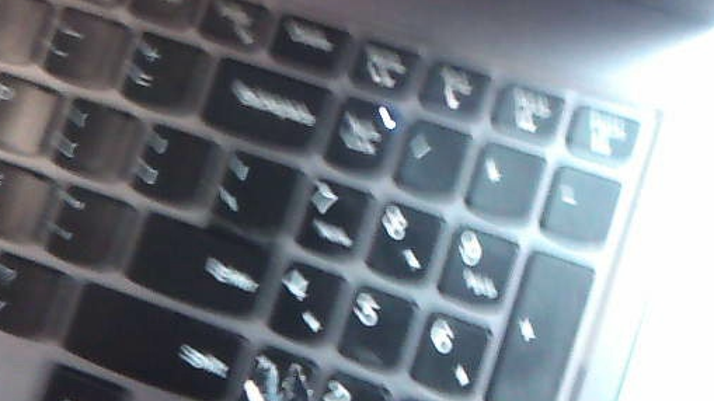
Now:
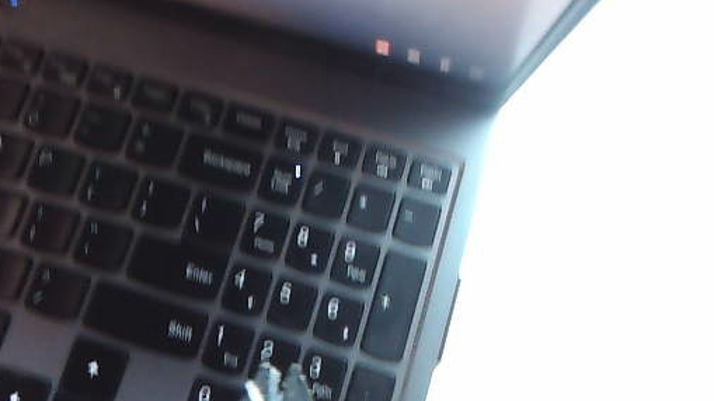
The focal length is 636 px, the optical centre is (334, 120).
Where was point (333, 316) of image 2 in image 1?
[443, 348]
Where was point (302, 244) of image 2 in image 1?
[394, 235]
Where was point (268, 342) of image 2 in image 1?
[335, 384]
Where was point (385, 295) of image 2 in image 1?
[526, 318]
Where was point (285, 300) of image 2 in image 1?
[369, 321]
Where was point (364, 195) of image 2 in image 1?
[494, 160]
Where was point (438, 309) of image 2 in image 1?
[615, 344]
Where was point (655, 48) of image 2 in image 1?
out of view
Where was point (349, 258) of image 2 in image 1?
[470, 259]
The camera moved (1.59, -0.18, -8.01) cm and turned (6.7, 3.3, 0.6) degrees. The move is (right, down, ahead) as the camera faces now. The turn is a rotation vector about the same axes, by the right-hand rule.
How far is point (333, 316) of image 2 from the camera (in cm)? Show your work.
Match in image 1: (443, 348)
Lens distortion: small
With the camera's turn undone = (443, 348) rotated by (-6.7, -3.3, -0.6) degrees = (413, 433)
Parallax in y = 433 − 316 = 117 px
Pixels from centre = 433 − 120 = 313 px
Depth = (focal length × move down − pixels from centre × move ahead) / parallax = (636 × (-0.18) − 313 × (-8.01)) / 117 = (-114.48 − (-2507.13)) / 117 = 2392.65 / 117 = 20.4 cm
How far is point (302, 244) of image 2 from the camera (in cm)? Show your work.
Match in image 1: (394, 235)
Lens distortion: small
With the camera's turn undone = (394, 235) rotated by (-6.7, -3.3, -0.6) degrees = (360, 313)
Parallax in y = 313 − 244 = 69 px
Pixels from centre = 313 − 120 = 193 px
Depth = (focal length × move down − pixels from centre × move ahead) / parallax = (636 × (-0.18) − 193 × (-8.01)) / 69 = (-114.48 − (-1545.93)) / 69 = 1431.45 / 69 = 20.7 cm
